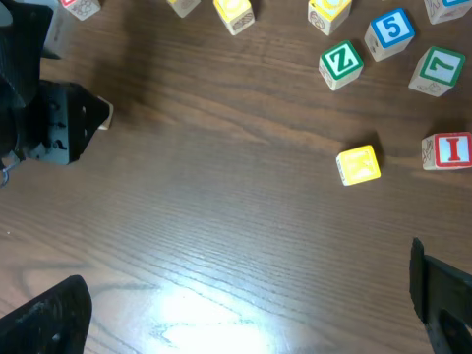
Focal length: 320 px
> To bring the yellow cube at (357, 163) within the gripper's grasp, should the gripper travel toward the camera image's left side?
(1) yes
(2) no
2
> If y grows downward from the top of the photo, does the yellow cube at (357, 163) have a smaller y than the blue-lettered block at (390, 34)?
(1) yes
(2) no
2
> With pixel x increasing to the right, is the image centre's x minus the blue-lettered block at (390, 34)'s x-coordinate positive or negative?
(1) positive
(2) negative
2
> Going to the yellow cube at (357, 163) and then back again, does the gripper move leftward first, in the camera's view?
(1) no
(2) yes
1
